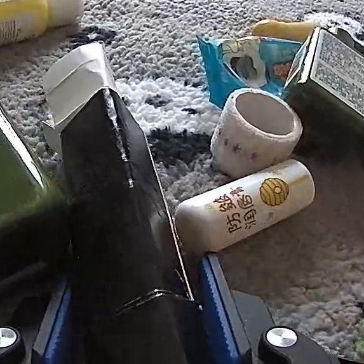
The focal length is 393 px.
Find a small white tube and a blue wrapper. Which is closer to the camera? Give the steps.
Small white tube: pixel (243, 204), depth ≈ 12.3 cm
Blue wrapper: pixel (238, 61), depth ≈ 18.8 cm
Comparison: 12.3 < 18.8
Answer: small white tube
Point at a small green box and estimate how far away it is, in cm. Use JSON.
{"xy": [332, 80], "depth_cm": 15.7}
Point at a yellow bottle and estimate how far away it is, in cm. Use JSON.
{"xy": [9, 17], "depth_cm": 19.2}
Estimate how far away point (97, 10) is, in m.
0.245
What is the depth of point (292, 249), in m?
0.133
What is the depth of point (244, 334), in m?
0.080
